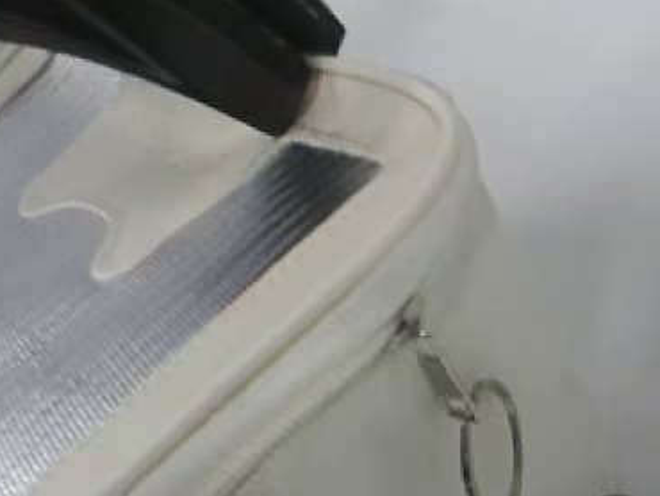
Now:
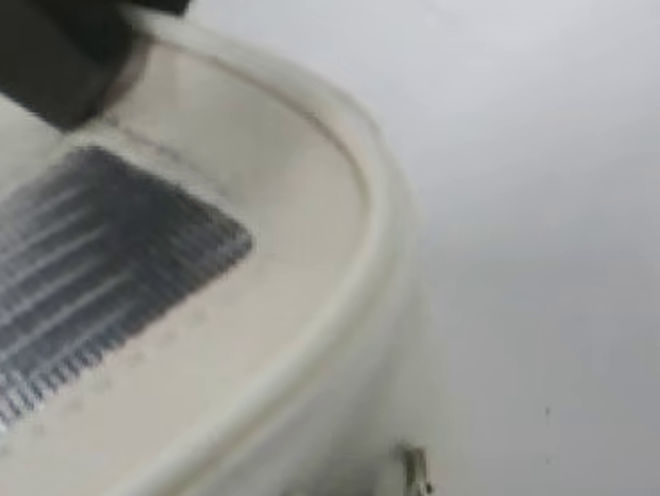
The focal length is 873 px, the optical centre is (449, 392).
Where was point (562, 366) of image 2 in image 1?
[637, 294]
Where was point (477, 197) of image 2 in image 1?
[562, 179]
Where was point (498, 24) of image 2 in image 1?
[571, 46]
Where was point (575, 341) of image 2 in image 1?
[646, 274]
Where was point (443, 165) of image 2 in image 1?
[534, 160]
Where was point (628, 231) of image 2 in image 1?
out of view
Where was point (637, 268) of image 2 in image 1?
out of view
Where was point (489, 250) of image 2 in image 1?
[574, 217]
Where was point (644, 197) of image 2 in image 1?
out of view
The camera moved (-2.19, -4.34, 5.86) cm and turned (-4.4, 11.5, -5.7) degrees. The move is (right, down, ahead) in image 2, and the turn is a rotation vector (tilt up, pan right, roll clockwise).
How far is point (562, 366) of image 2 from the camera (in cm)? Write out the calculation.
In image 1: (637, 294)
Lens distortion: small
Without the rotation = (637, 294) rotated by (4.4, -11.5, 5.7) degrees = (472, 239)
Shift in y = 239 − 366 = -127 px
Pixels from centre = 239 − 392 = -153 px
Depth = (focal length × move down − pixels from centre × move ahead) ÷ shift = (873 × (-4.34) − (-153) × 5.86) ÷ (-127) = (-3788.82 − (-896.58)) ÷ (-127) = -2892.24 ÷ (-127) = 22.8 cm
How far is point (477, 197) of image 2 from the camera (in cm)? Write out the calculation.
In image 1: (562, 179)
Lens distortion: small
Without the rotation = (562, 179) rotated by (4.4, -11.5, 5.7) degrees = (411, 112)
Shift in y = 112 − 197 = -85 px
Pixels from centre = 112 − 392 = -280 px
Depth = (focal length × move down − pixels from centre × move ahead) ÷ shift = (873 × (-4.34) − (-280) × 5.86) ÷ (-85) = (-3788.82 − (-1640.8)) ÷ (-85) = -2148.02 ÷ (-85) = 25.3 cm
